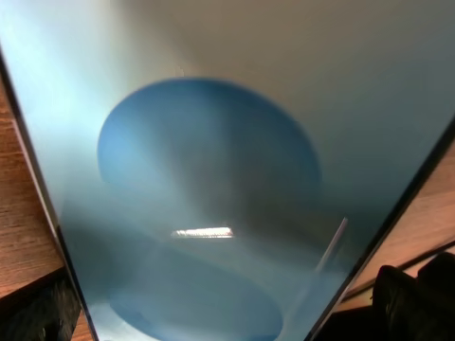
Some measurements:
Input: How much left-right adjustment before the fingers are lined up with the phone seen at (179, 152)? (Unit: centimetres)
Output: 1.1 to the left
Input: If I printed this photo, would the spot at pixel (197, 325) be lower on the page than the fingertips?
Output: yes
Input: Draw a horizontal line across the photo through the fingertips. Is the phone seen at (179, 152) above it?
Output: yes
